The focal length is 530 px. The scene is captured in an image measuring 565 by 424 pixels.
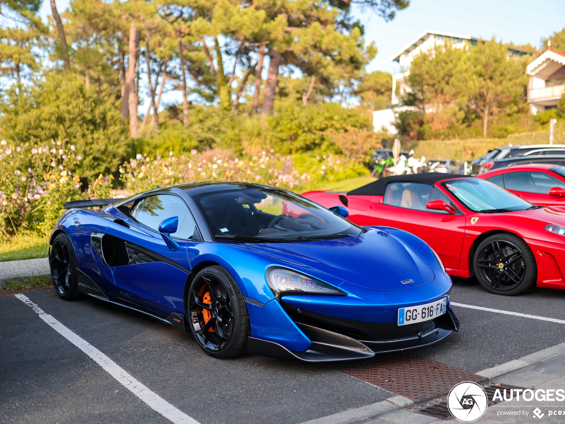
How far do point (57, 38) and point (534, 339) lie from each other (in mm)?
38164

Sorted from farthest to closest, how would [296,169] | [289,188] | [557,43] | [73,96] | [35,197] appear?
[557,43]
[73,96]
[296,169]
[289,188]
[35,197]

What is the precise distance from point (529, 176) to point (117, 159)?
15906 mm

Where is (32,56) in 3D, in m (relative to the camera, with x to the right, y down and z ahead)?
(-18.56, -11.49, 38.90)

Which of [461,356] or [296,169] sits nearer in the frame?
[461,356]

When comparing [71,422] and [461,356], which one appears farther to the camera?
[461,356]

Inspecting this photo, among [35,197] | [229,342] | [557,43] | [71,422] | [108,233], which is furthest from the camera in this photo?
[557,43]

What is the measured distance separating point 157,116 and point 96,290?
44468mm

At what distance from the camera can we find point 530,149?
15.7 m

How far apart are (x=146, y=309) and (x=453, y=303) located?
2909 mm

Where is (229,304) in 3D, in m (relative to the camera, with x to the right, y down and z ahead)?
(-0.37, 0.64, 3.60)

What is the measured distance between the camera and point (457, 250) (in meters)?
5.92

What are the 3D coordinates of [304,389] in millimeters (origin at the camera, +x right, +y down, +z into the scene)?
(129, 1063, 3155)

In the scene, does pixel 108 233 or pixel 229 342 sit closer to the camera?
pixel 229 342

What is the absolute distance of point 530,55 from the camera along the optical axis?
45.7m

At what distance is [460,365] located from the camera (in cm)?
349

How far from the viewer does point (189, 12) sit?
33.3 m

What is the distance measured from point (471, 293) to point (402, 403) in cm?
305

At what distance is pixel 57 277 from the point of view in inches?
218

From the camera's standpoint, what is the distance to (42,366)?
11.8 feet

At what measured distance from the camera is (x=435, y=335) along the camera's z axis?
366 cm

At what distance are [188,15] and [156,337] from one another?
1296 inches

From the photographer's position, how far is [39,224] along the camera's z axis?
8494mm
